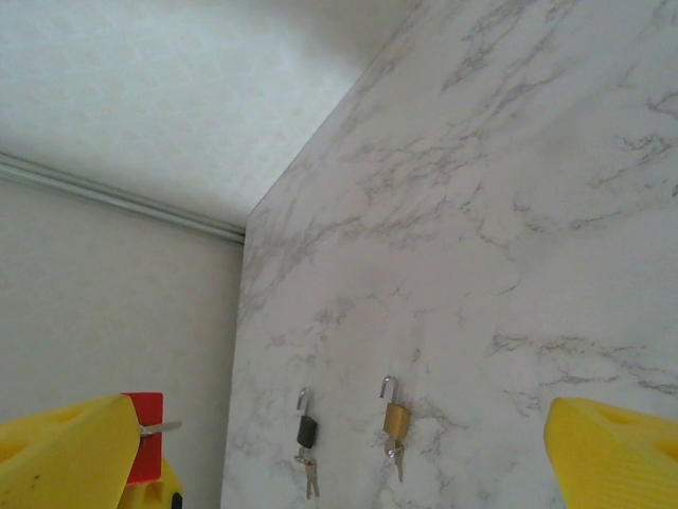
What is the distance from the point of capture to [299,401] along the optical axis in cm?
50.9

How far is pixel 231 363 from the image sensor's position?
0.829 metres

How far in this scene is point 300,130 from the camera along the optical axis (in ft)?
2.307

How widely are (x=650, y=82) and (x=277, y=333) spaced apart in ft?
1.706

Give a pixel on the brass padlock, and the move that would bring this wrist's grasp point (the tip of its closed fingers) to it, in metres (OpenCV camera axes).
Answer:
(395, 418), offset (0.048, 0.101, 0.263)

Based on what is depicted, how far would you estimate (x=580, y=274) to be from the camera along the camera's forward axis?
0.867ft

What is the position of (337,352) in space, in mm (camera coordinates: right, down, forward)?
(-1, 108, 477)

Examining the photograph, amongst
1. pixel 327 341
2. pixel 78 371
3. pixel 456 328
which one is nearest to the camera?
pixel 456 328

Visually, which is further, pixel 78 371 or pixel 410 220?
pixel 78 371

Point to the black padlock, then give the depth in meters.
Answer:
[307,428], 0.467 meters

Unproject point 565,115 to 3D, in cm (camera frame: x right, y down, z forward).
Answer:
(16.6, -10.5, 30.3)

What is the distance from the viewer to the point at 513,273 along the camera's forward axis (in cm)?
30.6

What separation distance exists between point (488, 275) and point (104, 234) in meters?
0.741

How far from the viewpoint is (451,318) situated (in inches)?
13.61

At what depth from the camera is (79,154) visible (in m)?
0.735

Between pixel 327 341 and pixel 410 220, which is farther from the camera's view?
pixel 327 341

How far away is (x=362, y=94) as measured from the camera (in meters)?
0.592

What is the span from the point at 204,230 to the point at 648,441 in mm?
914

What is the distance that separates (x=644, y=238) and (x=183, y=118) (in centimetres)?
64.6
